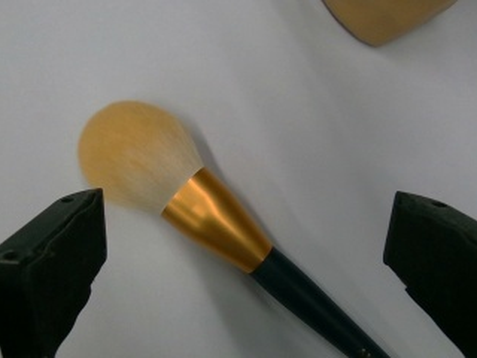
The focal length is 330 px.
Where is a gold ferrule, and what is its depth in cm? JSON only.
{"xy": [204, 212], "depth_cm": 13.7}
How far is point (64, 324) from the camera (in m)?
0.07
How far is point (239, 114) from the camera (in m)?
0.17
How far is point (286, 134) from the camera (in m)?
0.17
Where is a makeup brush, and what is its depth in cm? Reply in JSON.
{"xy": [139, 157], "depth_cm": 12.8}
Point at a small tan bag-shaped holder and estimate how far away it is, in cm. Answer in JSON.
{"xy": [379, 20], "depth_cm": 15.4}
